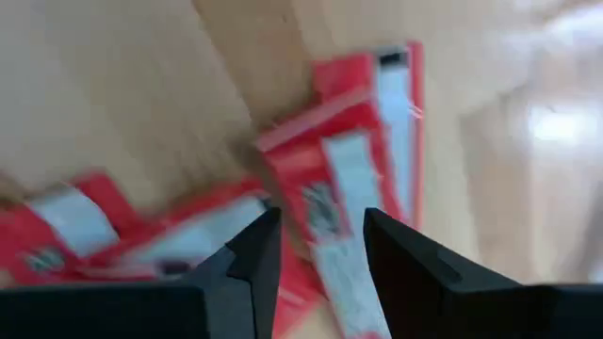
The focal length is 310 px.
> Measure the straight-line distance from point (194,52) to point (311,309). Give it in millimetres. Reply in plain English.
About 141 mm.
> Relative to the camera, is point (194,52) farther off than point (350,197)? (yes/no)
No
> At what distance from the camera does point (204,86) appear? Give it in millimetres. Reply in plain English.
The camera is 110 mm from point (204,86).
